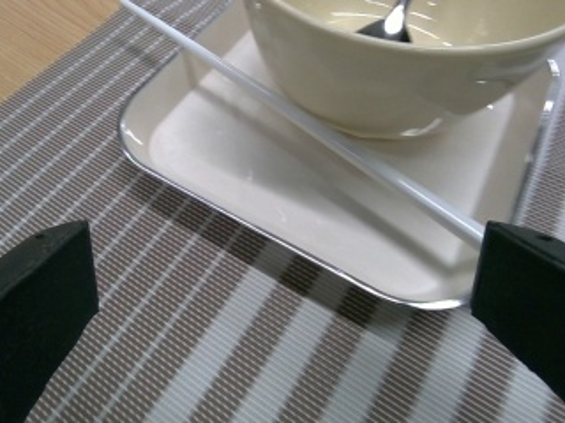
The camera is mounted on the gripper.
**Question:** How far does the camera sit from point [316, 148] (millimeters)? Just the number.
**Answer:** 168

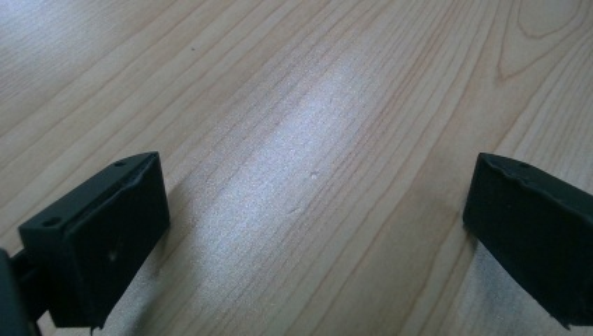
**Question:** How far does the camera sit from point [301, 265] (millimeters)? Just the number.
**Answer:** 91

